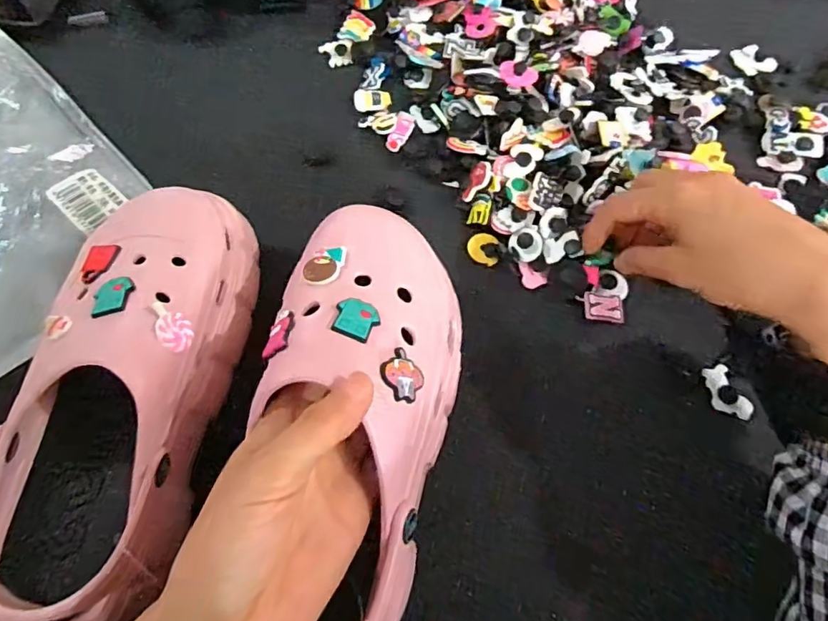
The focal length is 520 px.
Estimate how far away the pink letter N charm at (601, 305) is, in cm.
35.4
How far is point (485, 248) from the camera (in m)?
0.377
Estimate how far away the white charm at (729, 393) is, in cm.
33.3
